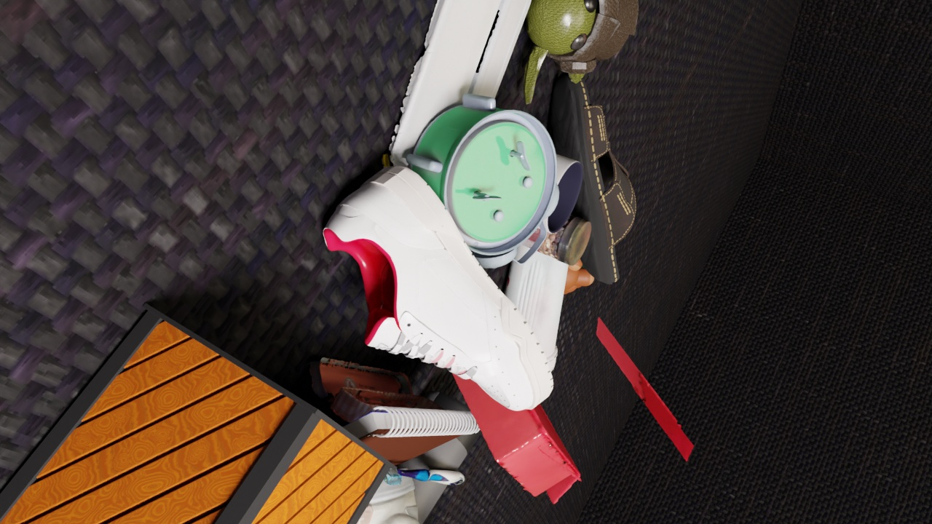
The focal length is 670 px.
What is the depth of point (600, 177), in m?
0.77
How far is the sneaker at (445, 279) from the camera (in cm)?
54.0
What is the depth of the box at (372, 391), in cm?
63.9
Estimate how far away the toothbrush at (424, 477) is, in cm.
68.9
